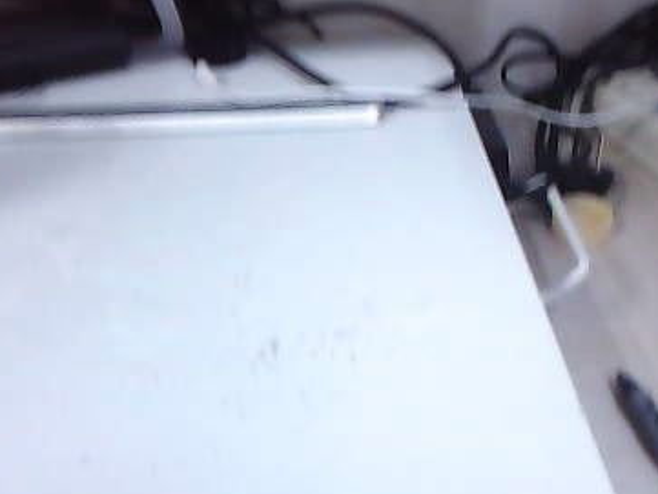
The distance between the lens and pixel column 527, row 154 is 19 inches.
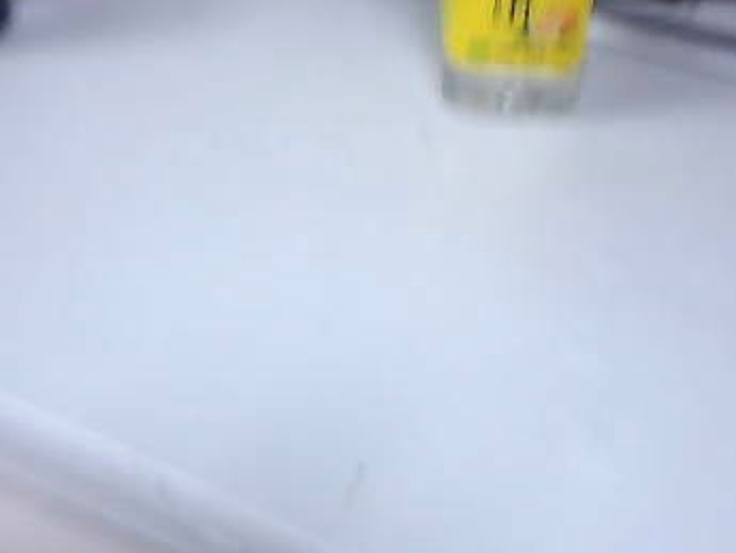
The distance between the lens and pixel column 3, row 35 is 17 inches.
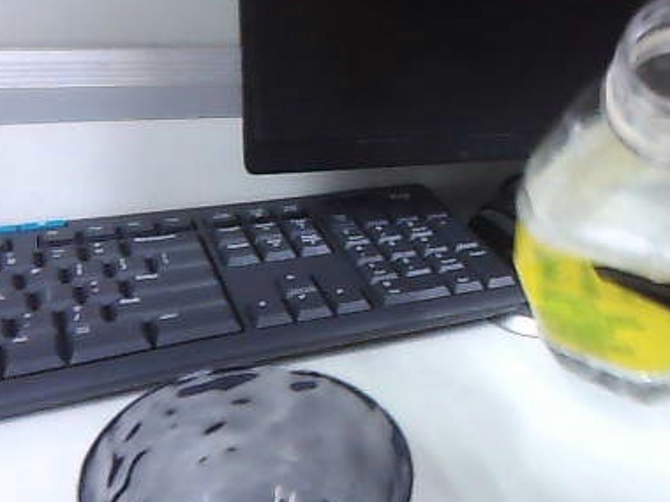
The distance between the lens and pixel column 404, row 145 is 15 inches.
